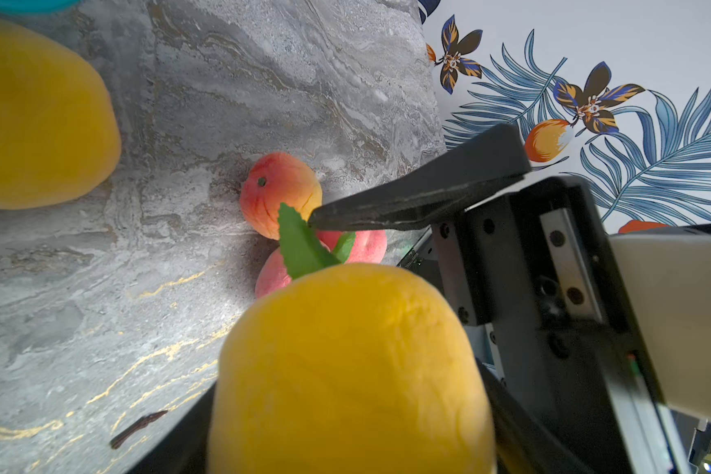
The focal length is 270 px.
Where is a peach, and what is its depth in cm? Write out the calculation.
Pixel: (281, 181)
Opposite edges: (249, 223), (307, 165)
Size in pixels = sqrt((307 - 249)**2 + (223 - 165)**2) = 82 px
Real size ~ 6.6 cm
Depth = focal length * real size / size in pixels = 270 * 6.6 / 82 = 21.7 cm
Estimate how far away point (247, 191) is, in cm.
22.7
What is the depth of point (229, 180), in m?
0.247
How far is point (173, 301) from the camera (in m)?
0.213
